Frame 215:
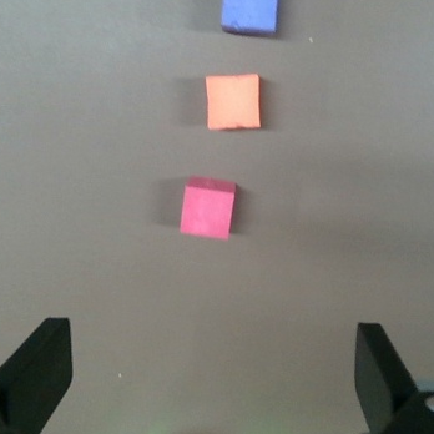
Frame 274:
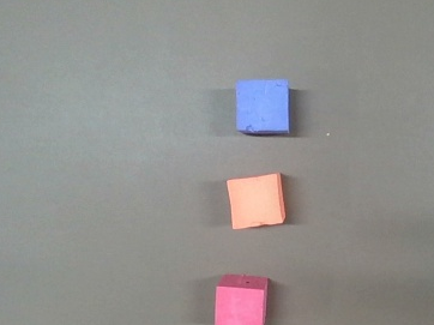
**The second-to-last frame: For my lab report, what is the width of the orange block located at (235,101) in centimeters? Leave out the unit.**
6.2

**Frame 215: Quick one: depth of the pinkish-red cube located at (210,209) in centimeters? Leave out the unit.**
58.7

